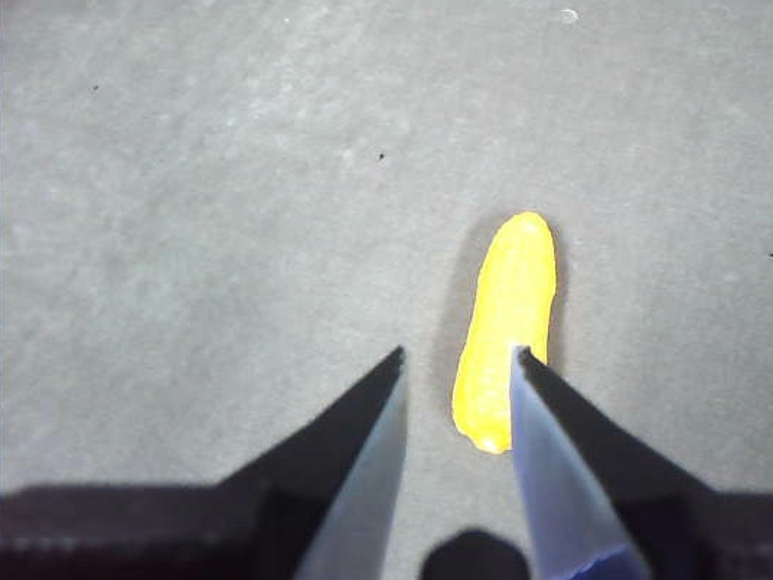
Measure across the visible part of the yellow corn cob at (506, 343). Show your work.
Physical size ≈ 13.0 cm
Opposite edges: (483, 449), (535, 214)
Apparent size = √((535 - 483)² + (449 - 214)²) = 241 px
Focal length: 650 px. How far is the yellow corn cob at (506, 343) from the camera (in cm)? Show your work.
Depth = focal length × physical size / apparent size = 650 × 13.0 / 241 = 35.1 cm
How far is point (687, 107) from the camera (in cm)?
43.9
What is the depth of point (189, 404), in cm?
34.7
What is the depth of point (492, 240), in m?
0.393
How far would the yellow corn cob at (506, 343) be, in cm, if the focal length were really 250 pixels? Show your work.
Depth = focal length × physical size / apparent size = 250 × 13.0 / 241 = 13.5 cm
